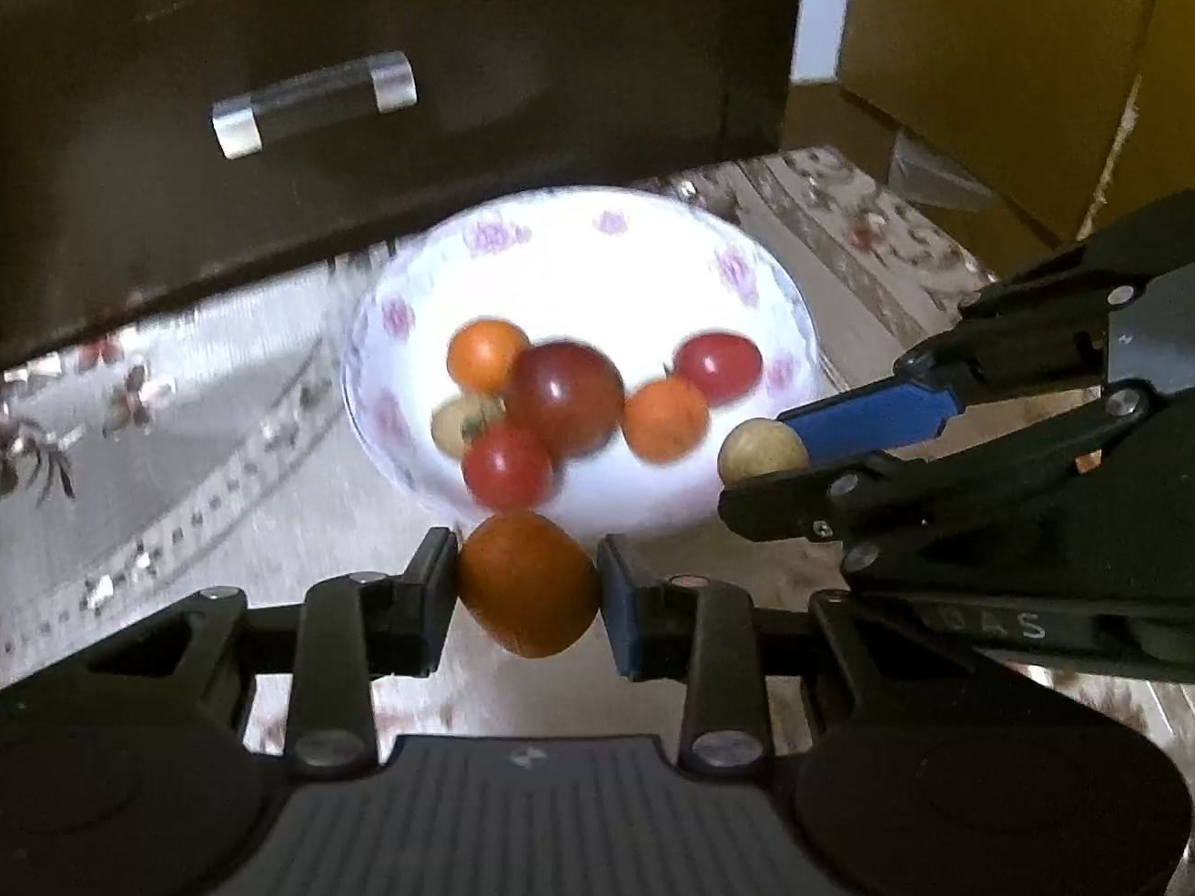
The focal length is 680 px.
Q1. Range to the small yellow-green round fruit at pixel (760,446) (m)? No need to be exact.
A1. 0.17

Q2. Ignore everything else; how wide is the large dark red tomato at pixel (563,387) (m)? No need to be exact.
A2. 0.04

Q3. the orange fruit at pixel (528,585), width
[m] No need to be exact.
A3. 0.03

Q4. Say how far the large dark red tomato at pixel (563,387) is from the small yellow-green round fruit at pixel (760,446). [m] No need to be exact.
A4. 0.07

Q5. Which has the lower depth value, the large dark red tomato at pixel (563,387) or the orange fruit at pixel (528,585)?
A5. orange fruit

Q6. Can you tell how far the white floral plate is from the camera (m)? No need to be exact.
A6. 0.30

